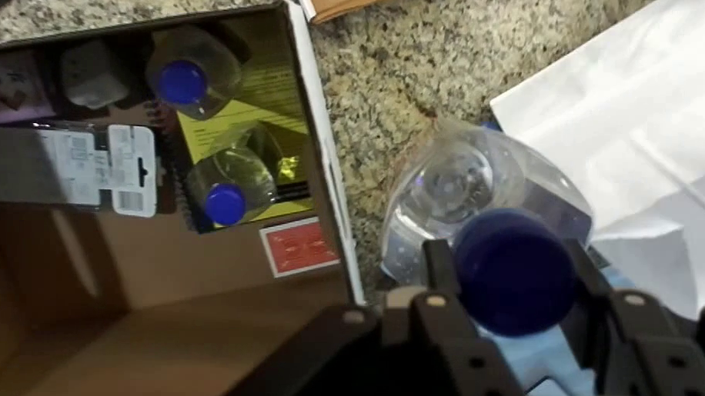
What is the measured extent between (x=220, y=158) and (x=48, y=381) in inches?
11.36

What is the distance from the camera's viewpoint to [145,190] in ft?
2.070

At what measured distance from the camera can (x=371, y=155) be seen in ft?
2.193

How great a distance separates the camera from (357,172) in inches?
26.54

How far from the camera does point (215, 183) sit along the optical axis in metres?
0.486

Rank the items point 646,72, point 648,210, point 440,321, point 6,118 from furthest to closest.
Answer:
point 6,118 > point 646,72 > point 648,210 > point 440,321

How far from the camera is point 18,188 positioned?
2.068 feet

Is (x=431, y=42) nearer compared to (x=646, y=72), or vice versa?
(x=646, y=72)

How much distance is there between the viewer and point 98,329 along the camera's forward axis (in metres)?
0.661

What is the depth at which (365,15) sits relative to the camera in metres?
0.619

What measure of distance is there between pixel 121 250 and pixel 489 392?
0.653m

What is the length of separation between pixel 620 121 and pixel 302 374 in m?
0.386

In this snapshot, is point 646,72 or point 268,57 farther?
point 268,57

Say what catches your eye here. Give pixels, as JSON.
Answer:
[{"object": "standing bottles", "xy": [243, 177]}]

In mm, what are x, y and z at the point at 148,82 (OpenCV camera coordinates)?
(-206, -117, 605)

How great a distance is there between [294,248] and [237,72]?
0.680 ft

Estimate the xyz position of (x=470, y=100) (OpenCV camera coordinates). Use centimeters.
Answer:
(13.9, -11.4, 65.6)

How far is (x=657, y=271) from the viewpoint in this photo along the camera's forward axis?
13.33 inches
